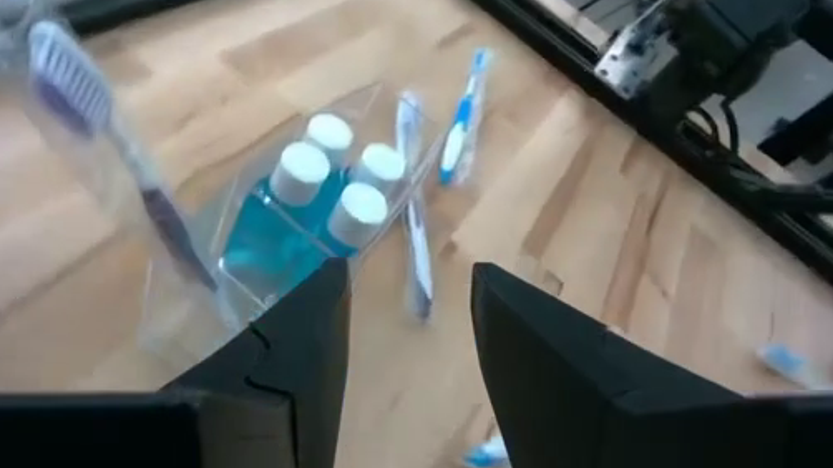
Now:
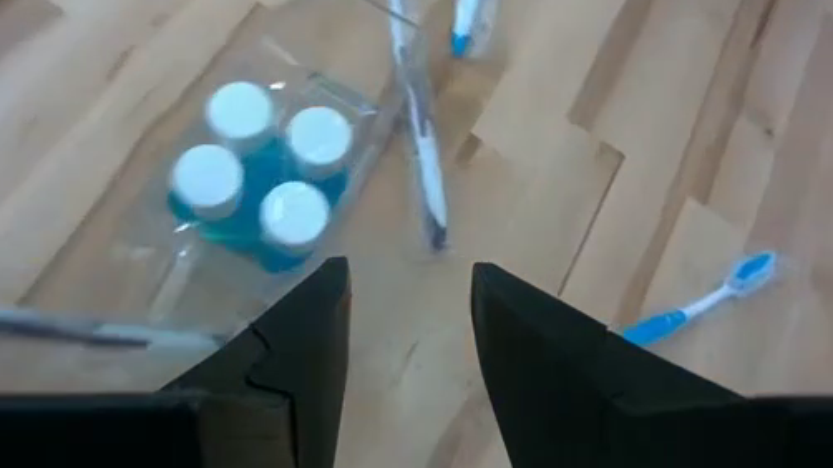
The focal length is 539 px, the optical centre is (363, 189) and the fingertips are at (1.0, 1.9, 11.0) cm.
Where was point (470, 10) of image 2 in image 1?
[454, 156]
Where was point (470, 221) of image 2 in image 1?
[449, 303]
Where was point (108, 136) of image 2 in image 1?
[168, 166]
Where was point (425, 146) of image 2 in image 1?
[418, 238]
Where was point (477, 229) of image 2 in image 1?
[454, 310]
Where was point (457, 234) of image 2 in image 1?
[439, 310]
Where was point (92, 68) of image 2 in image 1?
[168, 115]
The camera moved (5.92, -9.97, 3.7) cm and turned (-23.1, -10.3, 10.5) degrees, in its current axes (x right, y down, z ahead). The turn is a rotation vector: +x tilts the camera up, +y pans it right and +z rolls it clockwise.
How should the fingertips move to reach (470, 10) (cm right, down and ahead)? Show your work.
In image 1: (454, 156)
Lens distortion: small
Corrected for the turn = (454, 156) rotated by (23.1, 10.3, -10.5) degrees = (546, -119)
Shift in y = -119 - 10 = -129 px
Pixels from centre = -119 - 189 = -308 px
Depth = (focal length · move down - pixels from centre · move ahead) / shift = (539 · (-9.97) - (-308) · 3.7) / (-129) = (-5373.83 - (-1139.6)) / (-129) = -4234.23 / (-129) = 32.8 cm
Right of the camera = (x - centre x) · depth / focal length = (470 - 363) · 32.8 / 539 = 6.5 cm
Down from the camera = (y - centre y) · depth / focal length = (10 - 189) · 32.8 / 539 = -10.9 cm
From the fingertips = (right, down, depth) - fingertips = (6.5, -10.9, 32.8) - (1.0, 1.9, 11.0) = (5.5, -12.8, 21.8) cm
Between the fingers? no
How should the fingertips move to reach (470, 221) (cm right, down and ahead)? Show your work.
In image 1: (449, 303)
Lens distortion: small
Corrected for the turn = (449, 303) rotated by (23.1, 10.3, -10.5) degrees = (554, 55)
Shift in y = 55 - 221 = -166 px
Pixels from centre = 55 - 189 = -134 px
Depth = (focal length · move down - pixels from centre · move ahead) / shift = (539 · (-9.97) - (-134) · 3.7) / (-166) = (-5373.83 - (-495.8)) / (-166) = -4878.03 / (-166) = 29.4 cm
Right of the camera = (x - centre x) · depth / focal length = (470 - 363) · 29.4 / 539 = 5.8 cm
Down from the camera = (y - centre y) · depth / focal length = (221 - 189) · 29.4 / 539 = 1.7 cm
From the fingertips = (right, down, depth) - fingertips = (5.8, 1.7, 29.4) - (1.0, 1.9, 11.0) = (4.8, -0.2, 18.4) cm
Between the fingers? no
